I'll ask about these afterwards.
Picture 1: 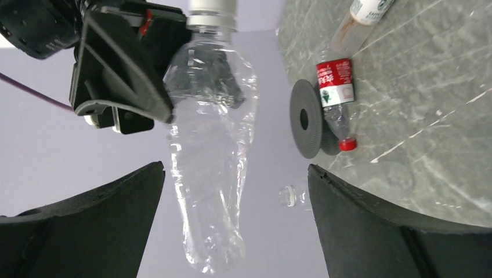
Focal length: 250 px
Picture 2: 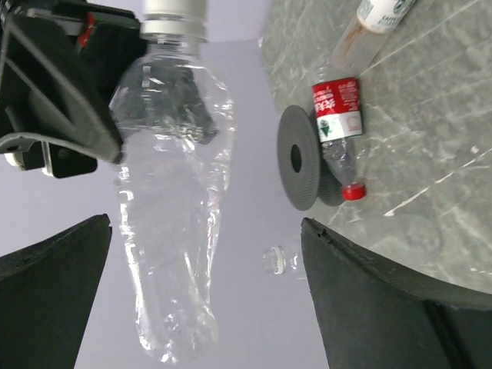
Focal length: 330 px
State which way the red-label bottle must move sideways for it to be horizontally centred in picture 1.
left
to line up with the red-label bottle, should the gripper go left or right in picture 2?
right
